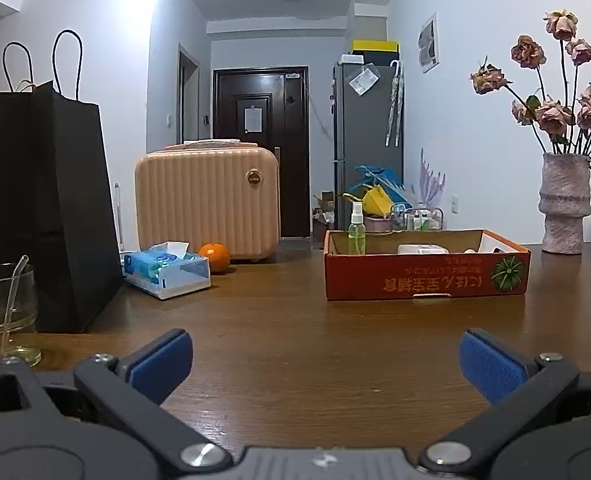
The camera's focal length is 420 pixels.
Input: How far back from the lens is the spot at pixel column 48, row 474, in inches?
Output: Approx. 1.9 inches
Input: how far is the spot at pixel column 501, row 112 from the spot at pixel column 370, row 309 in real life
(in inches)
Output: Approx. 55.2 inches
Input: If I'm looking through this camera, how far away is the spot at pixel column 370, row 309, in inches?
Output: Approx. 23.2 inches
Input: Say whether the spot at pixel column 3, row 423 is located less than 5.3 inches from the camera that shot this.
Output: Yep
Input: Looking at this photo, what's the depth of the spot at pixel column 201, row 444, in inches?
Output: Approx. 2.5 inches
